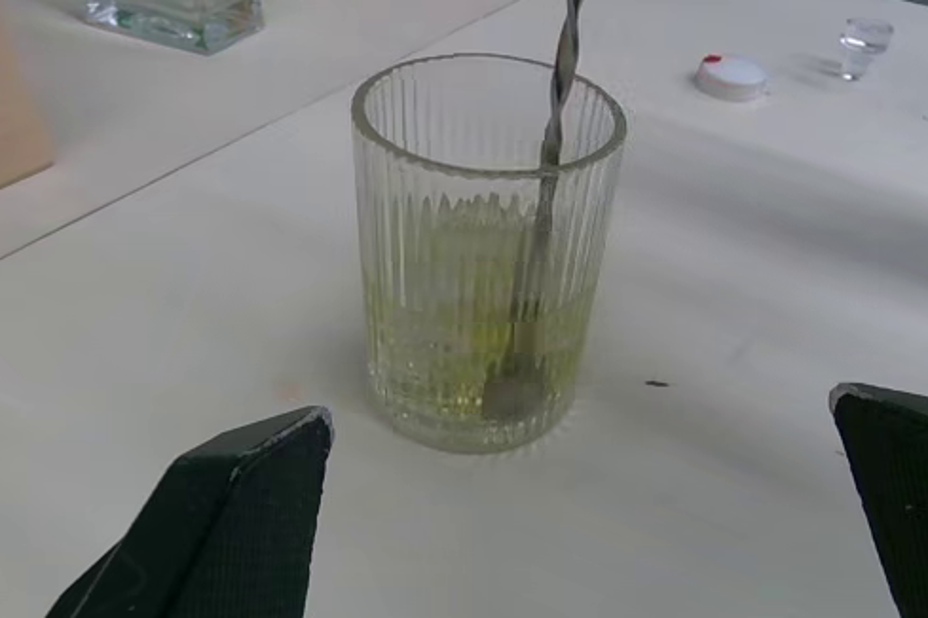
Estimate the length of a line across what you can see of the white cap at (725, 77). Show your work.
Physical size ≈ 3.8 cm
Endpoints: (697, 70), (763, 87)
Apparent size = √((763 - 697)² + (87 - 70)²) = 68 px
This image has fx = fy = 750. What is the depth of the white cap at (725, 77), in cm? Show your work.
Depth = focal length · physical size / apparent size = 750 · 3.8 / 68 = 41.9 cm
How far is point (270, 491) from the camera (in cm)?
8.0
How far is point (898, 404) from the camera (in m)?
0.084
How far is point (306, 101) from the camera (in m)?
0.380
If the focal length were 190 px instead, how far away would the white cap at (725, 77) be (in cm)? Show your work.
Depth = focal length · physical size / apparent size = 190 · 3.8 / 68 = 10.6 cm
